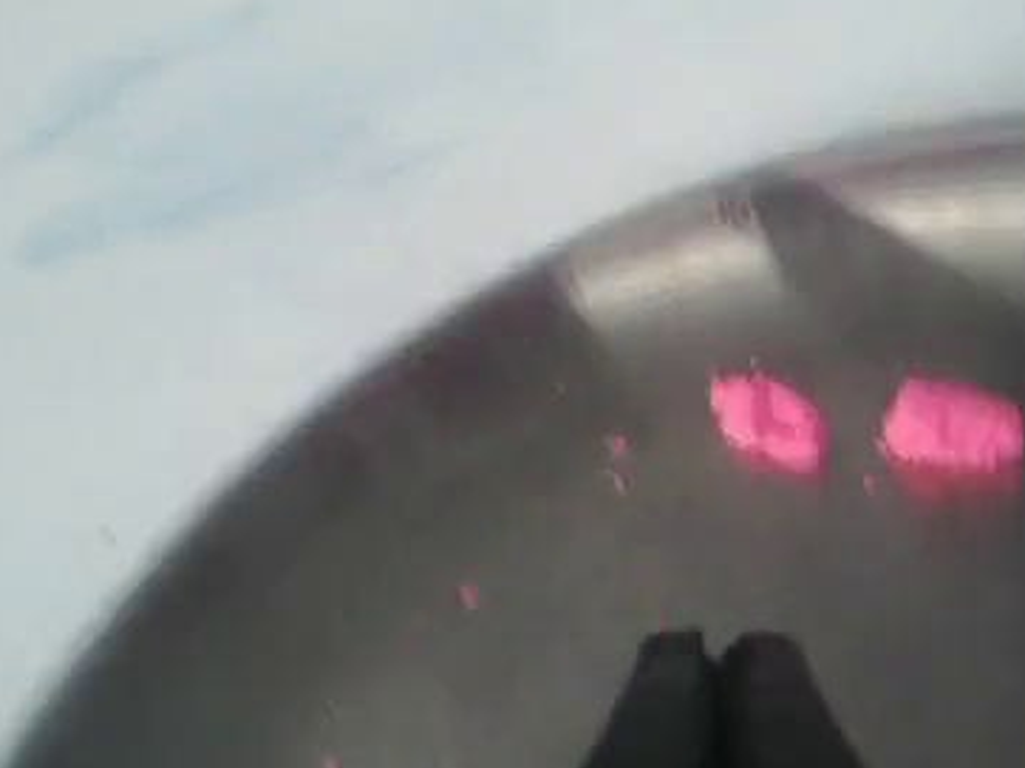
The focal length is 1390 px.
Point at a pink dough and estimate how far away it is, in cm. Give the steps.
Position in the image: (771, 426)
Edge pixels: (711, 402), (827, 440)
Span in pixels = √((827 − 711)² + (440 − 402)²) = 122 px
True span ≈ 1.5 cm
Distance = focal length × true span / span in pixels = 1390 × 1.5 / 122 = 17.1 cm
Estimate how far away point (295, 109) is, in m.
0.240
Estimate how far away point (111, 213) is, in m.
0.230
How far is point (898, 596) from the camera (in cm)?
15.3
